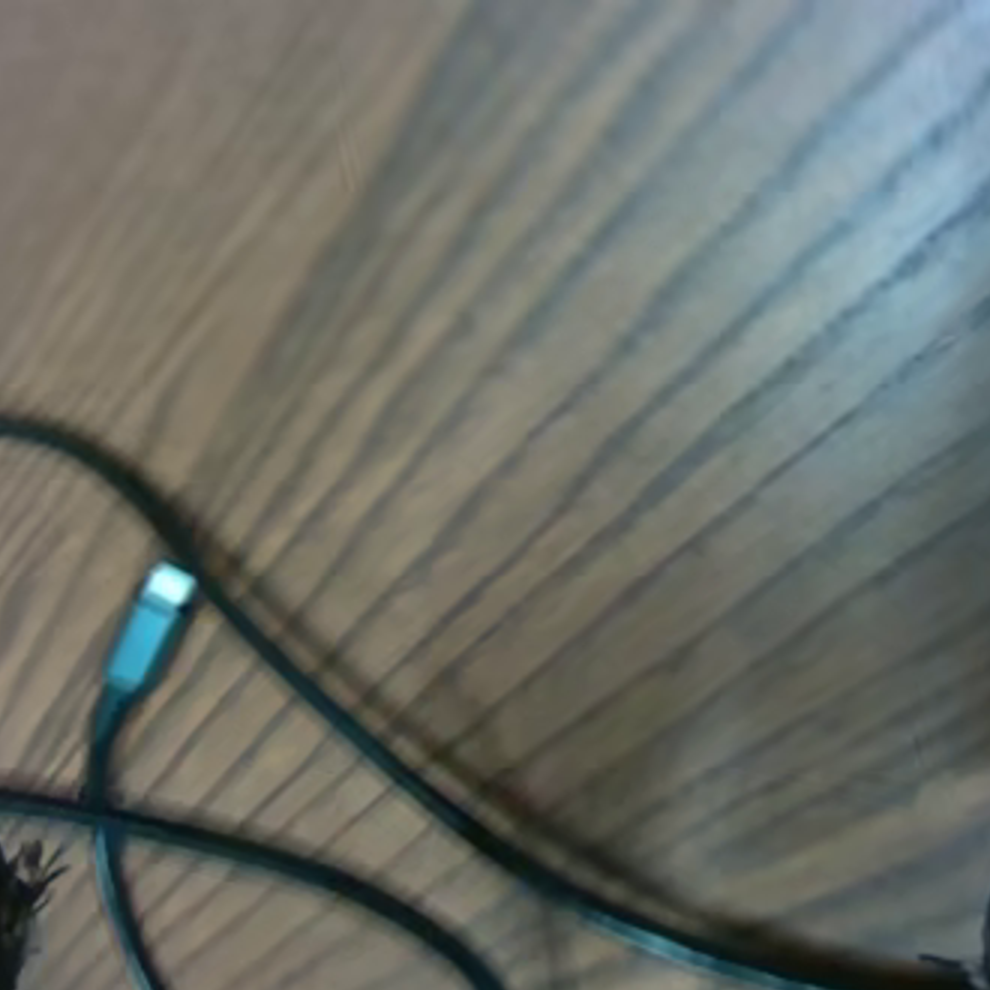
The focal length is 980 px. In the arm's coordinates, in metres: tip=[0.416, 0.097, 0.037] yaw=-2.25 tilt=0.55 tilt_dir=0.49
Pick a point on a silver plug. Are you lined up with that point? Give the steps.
Silver plug: pixel (154, 628)
Spot straight below the gripper: (688, 722)
Error right in the image ≈ -0.106 m
Error up in the image ≈ -0.003 m
Image right, in the arm's axes = (cos(yaw), sin(yaw)) = (cos(-2.25), sin(-2.25)) = (-0.628, -0.778)
Image up, in the arm's axes = (-sin(yaw), cos(yaw)) = (0.778, -0.628)
Move = error right × image right + error up × image up = -0.106 × (-0.628, -0.778) + (-0.003) × (0.778, -0.628) = (0.064, 0.084) m
Goal = tip + move = (0.416, 0.097) + (0.064, 0.084) = (0.480, 0.181) m
Distance to move = √(0.064² + 0.084²) = 0.106 m
Lined up (within 0.02 m)? 0.106 ≥ 0.02, so no
